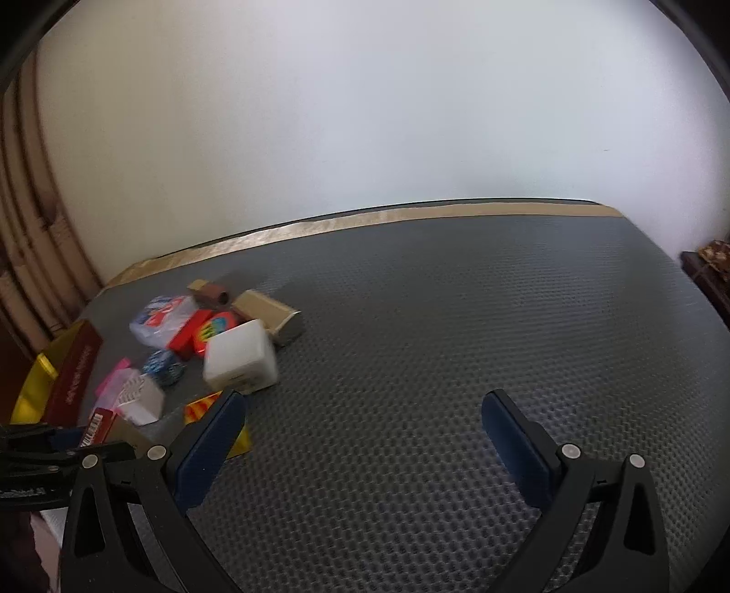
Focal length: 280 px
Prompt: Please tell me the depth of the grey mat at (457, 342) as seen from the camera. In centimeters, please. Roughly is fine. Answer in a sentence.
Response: The camera is separated from the grey mat at (457, 342) by 20 centimeters.

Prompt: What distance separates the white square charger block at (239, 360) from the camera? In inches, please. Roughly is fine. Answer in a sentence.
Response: In camera coordinates, the white square charger block at (239, 360) has a depth of 8 inches.

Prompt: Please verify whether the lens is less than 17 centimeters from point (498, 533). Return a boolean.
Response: True

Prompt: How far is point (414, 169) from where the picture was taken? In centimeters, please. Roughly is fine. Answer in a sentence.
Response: Measured from the camera, point (414, 169) is 39 centimeters away.

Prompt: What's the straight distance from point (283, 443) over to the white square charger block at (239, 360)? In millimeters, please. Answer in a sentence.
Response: Point (283, 443) and the white square charger block at (239, 360) are 70 millimeters apart.

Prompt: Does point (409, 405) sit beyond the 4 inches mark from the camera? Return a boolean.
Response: True

